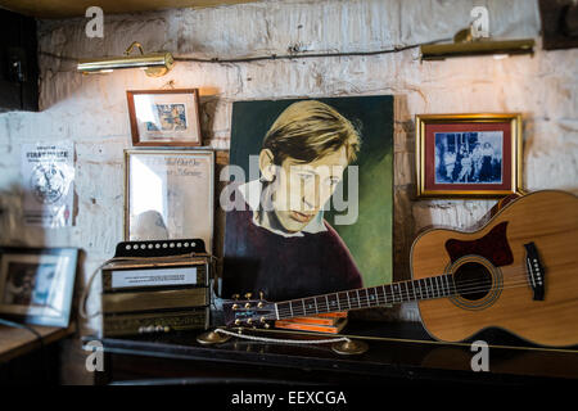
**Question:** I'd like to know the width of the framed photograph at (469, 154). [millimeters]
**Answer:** approximately 286 mm

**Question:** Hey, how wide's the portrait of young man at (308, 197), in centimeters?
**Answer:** approximately 47.6 cm

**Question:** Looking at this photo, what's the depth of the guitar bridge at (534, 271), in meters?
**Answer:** approximately 1.062 m

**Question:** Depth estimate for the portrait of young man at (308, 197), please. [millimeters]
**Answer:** approximately 1280 mm

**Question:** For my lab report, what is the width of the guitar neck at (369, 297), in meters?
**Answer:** approximately 0.049 m

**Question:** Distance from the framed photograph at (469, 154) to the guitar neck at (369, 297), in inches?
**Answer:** approximately 19.1 in

